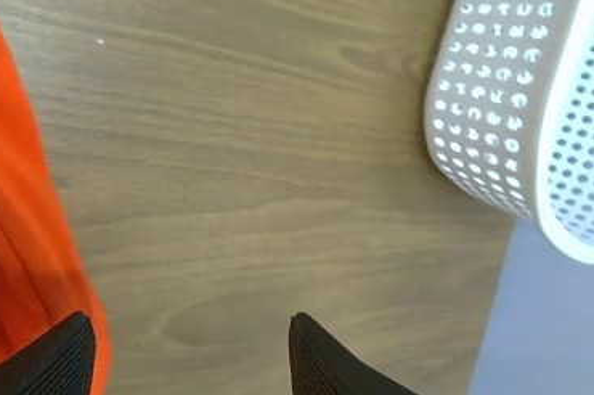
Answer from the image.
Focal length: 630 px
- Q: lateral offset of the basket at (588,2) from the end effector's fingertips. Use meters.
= 0.186 right
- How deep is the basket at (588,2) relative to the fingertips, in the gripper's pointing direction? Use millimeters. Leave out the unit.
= 198
